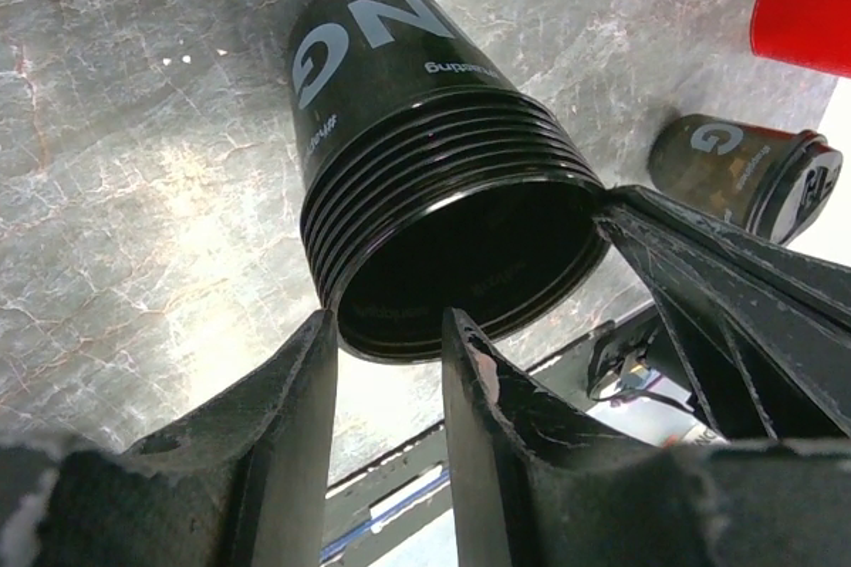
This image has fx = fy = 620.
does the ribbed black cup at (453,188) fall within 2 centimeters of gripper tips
No
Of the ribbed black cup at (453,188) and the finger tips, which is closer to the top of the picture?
The ribbed black cup at (453,188)
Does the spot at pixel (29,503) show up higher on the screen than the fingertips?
No
